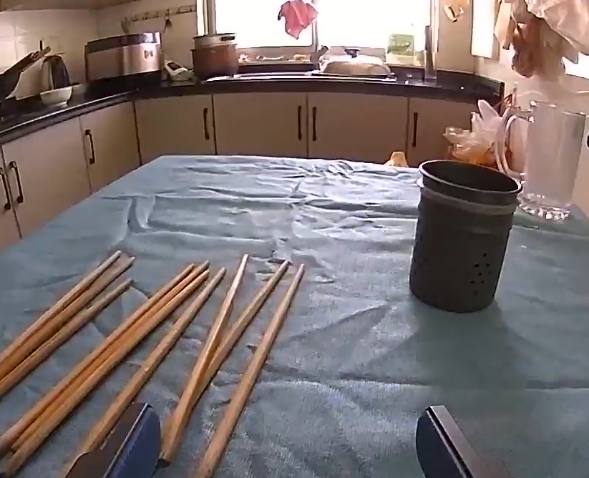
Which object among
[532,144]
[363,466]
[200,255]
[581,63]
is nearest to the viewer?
[363,466]

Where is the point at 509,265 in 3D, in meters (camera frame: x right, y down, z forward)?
(0.211, 0.021, 0.397)

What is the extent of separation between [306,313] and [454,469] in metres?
0.240

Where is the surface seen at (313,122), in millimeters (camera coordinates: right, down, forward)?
(69, -434, 1600)

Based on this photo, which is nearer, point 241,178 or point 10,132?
point 241,178

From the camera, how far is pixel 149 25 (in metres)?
2.065

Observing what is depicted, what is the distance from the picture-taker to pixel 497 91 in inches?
55.93

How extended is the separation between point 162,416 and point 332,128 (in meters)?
1.477

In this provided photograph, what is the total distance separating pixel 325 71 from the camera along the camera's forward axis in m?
1.696

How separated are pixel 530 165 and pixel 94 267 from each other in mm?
547

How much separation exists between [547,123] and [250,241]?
16.18 inches

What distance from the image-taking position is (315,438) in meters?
0.211

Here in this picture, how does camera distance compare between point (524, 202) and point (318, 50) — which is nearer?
point (524, 202)

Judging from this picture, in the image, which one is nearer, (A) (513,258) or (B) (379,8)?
(A) (513,258)

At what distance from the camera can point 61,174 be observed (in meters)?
1.306

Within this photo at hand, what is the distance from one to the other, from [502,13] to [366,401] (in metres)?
1.231

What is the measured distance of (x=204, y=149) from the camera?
1726mm

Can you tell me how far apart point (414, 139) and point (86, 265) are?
1.375m

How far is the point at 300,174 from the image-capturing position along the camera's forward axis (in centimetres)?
64.7

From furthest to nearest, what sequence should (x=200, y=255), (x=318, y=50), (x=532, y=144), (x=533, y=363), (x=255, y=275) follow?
1. (x=318, y=50)
2. (x=532, y=144)
3. (x=200, y=255)
4. (x=255, y=275)
5. (x=533, y=363)

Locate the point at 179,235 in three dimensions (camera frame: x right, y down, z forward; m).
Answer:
(-0.118, -0.005, 0.444)

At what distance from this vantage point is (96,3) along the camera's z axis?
1893mm

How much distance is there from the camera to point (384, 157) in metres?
1.593
